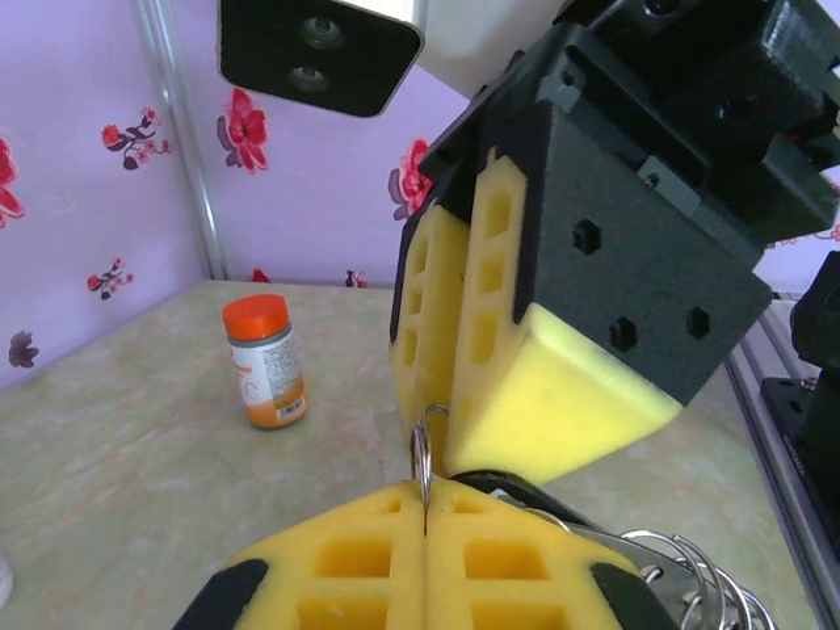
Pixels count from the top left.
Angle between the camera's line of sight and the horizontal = 25°
